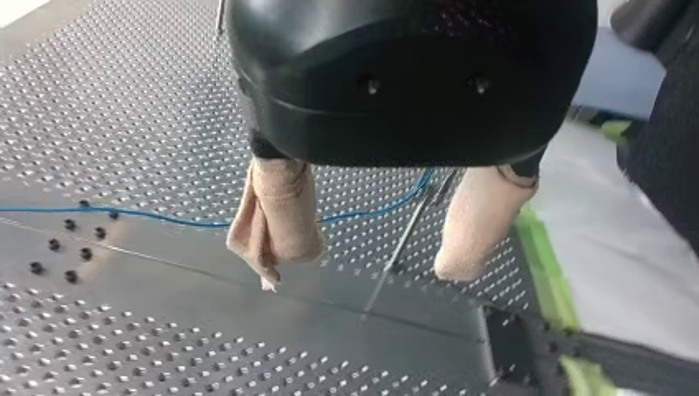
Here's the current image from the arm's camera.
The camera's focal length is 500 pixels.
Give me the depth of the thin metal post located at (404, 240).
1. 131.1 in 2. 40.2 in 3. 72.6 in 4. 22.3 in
4
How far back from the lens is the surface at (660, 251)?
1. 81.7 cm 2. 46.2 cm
1
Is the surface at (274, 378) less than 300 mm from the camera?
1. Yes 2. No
2
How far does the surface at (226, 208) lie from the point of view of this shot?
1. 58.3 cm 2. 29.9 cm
1
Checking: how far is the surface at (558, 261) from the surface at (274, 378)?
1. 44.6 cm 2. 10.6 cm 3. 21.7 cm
1
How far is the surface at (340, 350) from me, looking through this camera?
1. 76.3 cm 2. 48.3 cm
2
